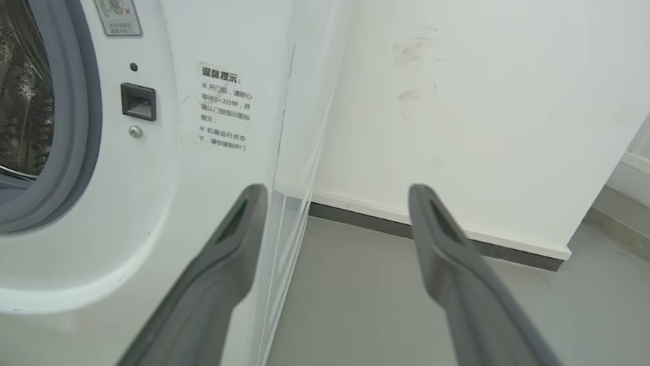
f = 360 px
Measure the straight-line distance from the spot at (x=606, y=73) to the white wall seen at (x=450, y=61). Measure in centimetres. Roughly is fine.
32 cm.
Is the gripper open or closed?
Open
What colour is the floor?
Grey
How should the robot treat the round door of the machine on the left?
Swing it gently on its hinge without forcing it or trapping anything in it.
Could you estimate how far the spot at (x=639, y=47) is from the camera in centimetres? Roughly is fine.
69 cm.
How much distance separates the camera from the white wall seen at (x=450, y=61) in centimetres? Roughly is fine.
76 cm.
I'd like to know which is nearer the camera: the spot at (x=428, y=109) or the spot at (x=256, y=0).
The spot at (x=256, y=0).
